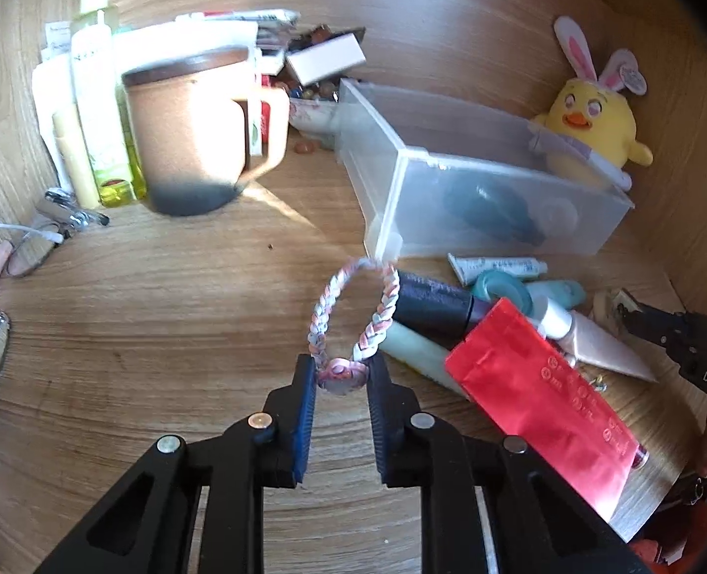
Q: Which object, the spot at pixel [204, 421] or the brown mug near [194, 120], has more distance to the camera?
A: brown mug near [194, 120]
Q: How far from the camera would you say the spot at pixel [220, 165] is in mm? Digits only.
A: 177
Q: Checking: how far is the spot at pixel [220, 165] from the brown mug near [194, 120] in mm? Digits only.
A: 38
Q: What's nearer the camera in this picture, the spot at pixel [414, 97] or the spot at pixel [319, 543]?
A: spot at pixel [319, 543]
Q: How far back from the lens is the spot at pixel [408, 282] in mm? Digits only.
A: 147
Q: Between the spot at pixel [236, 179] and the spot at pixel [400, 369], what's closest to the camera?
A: spot at pixel [400, 369]
